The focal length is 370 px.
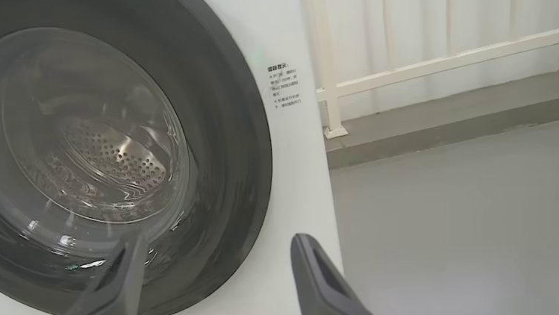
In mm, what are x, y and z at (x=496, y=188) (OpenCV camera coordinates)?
(514, 78, 990)

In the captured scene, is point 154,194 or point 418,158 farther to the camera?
point 418,158

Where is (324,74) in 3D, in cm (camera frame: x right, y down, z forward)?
(13.5, -25.8, 123.0)

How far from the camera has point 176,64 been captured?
36.3 centimetres

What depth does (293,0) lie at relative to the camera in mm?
379

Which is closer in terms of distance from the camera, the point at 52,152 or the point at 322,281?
the point at 322,281

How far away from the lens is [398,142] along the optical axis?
1.248 metres

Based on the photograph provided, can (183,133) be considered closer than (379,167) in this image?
Yes

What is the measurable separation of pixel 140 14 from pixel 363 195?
860 mm

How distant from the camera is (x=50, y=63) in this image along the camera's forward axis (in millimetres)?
391

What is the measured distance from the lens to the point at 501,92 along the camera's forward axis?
4.439 feet

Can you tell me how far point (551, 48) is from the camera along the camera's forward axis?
54.23 inches

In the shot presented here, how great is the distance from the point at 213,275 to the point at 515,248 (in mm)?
633

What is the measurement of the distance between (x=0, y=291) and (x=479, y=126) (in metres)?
1.295

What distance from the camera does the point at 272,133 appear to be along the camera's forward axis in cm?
42.8

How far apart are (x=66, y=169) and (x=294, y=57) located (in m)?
0.332

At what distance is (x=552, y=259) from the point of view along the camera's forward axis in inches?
29.43

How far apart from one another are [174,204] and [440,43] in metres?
1.089

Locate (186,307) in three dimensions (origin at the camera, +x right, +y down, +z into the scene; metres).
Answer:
(-0.121, 0.202, 0.472)

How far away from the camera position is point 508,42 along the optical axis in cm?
125.8

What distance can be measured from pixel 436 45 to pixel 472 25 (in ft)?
0.355

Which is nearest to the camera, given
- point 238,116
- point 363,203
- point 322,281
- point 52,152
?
point 322,281

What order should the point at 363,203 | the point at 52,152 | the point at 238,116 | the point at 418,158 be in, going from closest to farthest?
the point at 238,116, the point at 52,152, the point at 363,203, the point at 418,158
